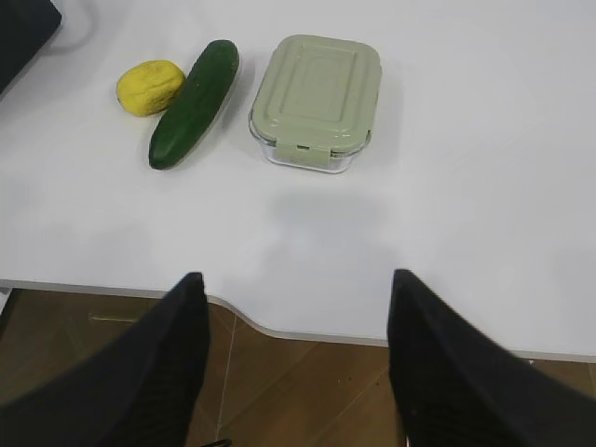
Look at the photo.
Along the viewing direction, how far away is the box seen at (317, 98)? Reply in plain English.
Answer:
The box seen at (317, 98) is at a depth of 39.5cm.
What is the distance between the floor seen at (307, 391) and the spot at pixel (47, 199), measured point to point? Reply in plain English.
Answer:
The actual distance between the floor seen at (307, 391) and the spot at pixel (47, 199) is close to 84.8cm.
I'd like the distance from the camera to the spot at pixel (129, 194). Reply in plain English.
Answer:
The spot at pixel (129, 194) is at a depth of 39.7cm.
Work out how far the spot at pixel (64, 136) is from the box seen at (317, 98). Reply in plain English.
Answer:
The straight-line distance between the spot at pixel (64, 136) and the box seen at (317, 98) is 23.8cm.
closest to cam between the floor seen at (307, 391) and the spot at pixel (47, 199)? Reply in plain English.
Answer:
Of the spot at pixel (47, 199) and the floor seen at (307, 391), the one nearer the lens is the spot at pixel (47, 199).
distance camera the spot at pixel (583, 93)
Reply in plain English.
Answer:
The spot at pixel (583, 93) is at a depth of 48.9cm.
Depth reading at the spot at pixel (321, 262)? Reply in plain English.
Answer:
The depth of the spot at pixel (321, 262) is 36.9cm.
